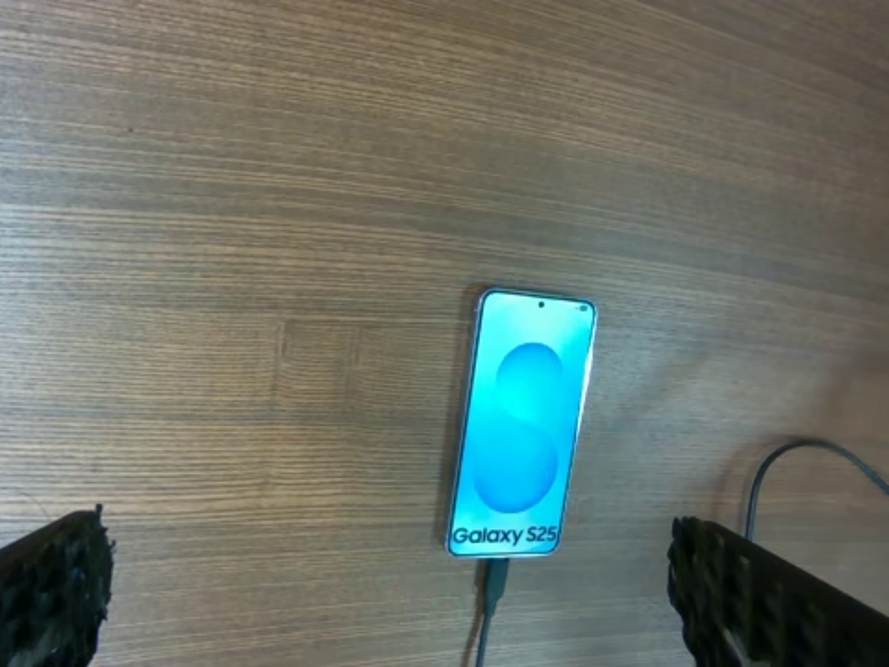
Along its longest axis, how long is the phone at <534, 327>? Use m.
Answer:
Maybe 0.146 m.
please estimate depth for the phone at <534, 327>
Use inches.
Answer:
It's about 12.5 in away.
